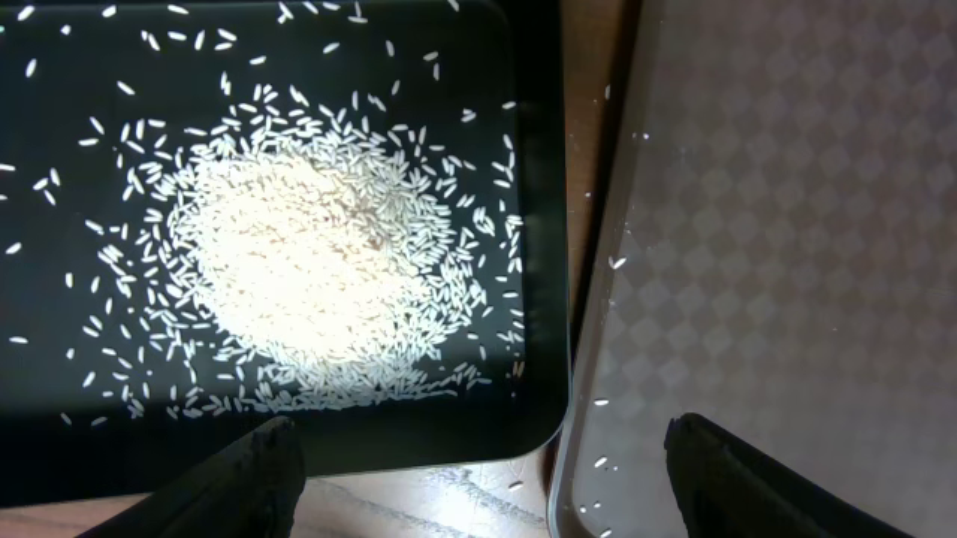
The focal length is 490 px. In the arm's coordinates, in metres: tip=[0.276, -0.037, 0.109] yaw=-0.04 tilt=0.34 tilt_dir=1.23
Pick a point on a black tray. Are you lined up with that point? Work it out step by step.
Black tray: pixel (78, 462)
Where the gripper would land: (450, 311)
Gap right in the picture ≈ -0.149 m
Gap up in the picture ≈ -0.058 m
Picture right, in the arm's axes = (cos(yaw), sin(yaw)) = (cos(-0.04), sin(-0.04)) = (0.999, -0.040)
Picture up, in the arm's axes = (-sin(yaw), cos(yaw)) = (0.040, 0.999)
Move = gap right × picture right + gap up × picture up = -0.149 × (0.999, -0.040) + (-0.058) × (0.040, 0.999) = (-0.151, -0.052) m
Goal = tip + move = (0.276, -0.037) + (-0.151, -0.052) = (0.125, -0.089) m
Length of the move = √((-0.151)² + (-0.052)²) = 0.160 m
Lined up (within 0.02 m)? 0.160 ≥ 0.02, so no
